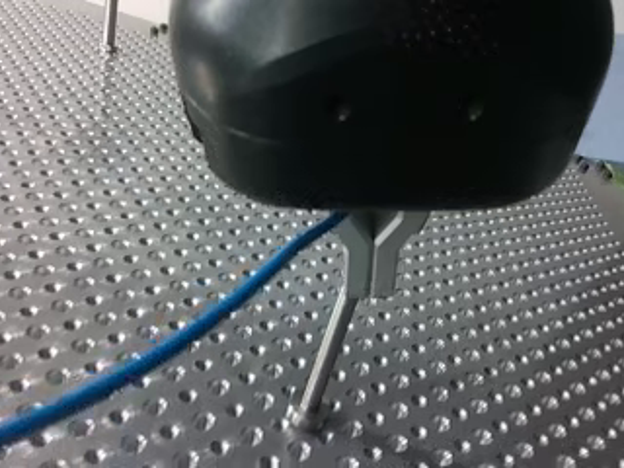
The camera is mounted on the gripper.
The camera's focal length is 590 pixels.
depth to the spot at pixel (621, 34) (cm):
111
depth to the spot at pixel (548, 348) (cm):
35
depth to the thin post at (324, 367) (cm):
23
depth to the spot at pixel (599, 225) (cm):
55
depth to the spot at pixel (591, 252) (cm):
49
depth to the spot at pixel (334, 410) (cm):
26
